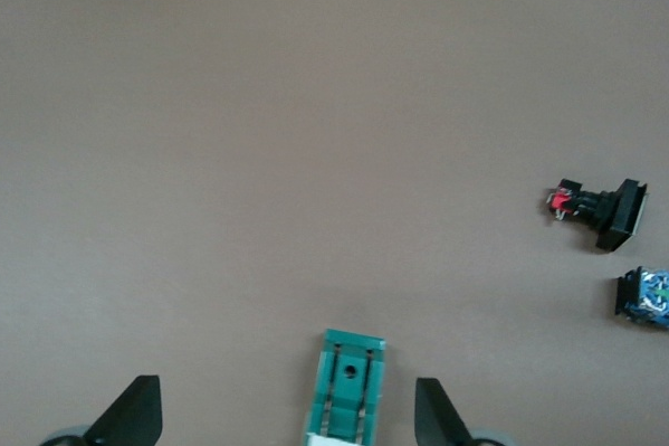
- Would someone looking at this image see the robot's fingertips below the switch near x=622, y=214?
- Yes.
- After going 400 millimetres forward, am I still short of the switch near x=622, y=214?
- no
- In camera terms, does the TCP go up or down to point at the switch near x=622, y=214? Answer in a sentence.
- To line up on the switch near x=622, y=214, the camera view shows the gripper should go up.
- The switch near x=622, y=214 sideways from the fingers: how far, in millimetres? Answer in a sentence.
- The left-right offset of the switch near x=622, y=214 with respect to the end effector is 249 millimetres to the right.
